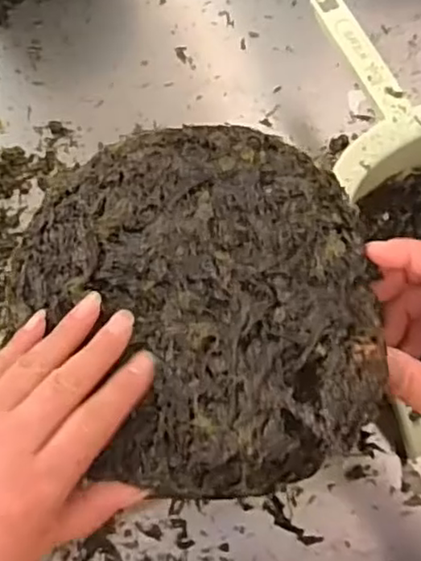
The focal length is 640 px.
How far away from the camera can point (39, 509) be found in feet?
0.932

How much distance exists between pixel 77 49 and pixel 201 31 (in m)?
0.128

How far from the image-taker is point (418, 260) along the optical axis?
0.332 metres

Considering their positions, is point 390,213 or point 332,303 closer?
point 332,303

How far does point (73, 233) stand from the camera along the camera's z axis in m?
0.359

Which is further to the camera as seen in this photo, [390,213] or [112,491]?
[390,213]

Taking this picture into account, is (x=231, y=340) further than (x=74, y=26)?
No

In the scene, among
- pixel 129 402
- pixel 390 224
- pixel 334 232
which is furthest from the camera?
pixel 390 224

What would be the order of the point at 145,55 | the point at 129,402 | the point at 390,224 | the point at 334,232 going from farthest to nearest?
the point at 145,55
the point at 390,224
the point at 334,232
the point at 129,402

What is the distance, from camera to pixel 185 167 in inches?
14.60

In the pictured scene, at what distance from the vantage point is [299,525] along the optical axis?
0.511 meters

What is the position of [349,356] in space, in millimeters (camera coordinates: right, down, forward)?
(64, 33, 315)

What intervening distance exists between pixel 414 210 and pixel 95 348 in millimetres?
342

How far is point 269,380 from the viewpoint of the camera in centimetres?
32.3

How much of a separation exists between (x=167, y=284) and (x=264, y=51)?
14.34 inches

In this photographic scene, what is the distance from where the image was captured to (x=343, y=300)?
0.335 metres

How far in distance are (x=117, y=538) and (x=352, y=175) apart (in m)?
0.319

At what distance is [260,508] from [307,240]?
249 millimetres

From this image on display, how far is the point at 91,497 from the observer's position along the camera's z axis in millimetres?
309

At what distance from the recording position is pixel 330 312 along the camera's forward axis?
1.095 ft

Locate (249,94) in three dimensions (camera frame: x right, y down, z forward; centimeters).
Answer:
(3.8, -18.1, 60.4)

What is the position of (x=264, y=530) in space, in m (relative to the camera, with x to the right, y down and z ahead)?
(0.037, 0.177, 0.508)

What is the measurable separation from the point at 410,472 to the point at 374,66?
313mm
